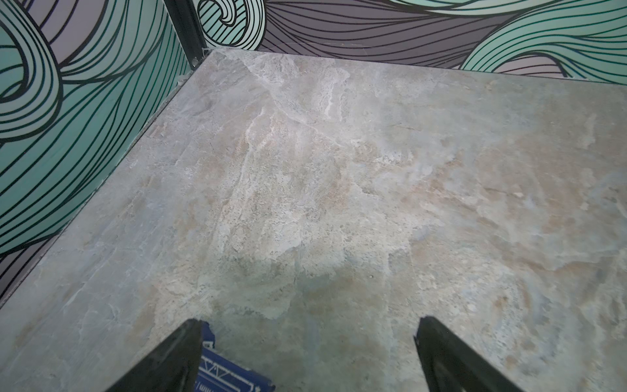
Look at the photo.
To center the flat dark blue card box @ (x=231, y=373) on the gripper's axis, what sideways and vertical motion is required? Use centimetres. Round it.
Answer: 4cm left and 5cm down.
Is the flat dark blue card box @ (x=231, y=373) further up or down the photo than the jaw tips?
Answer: Down.
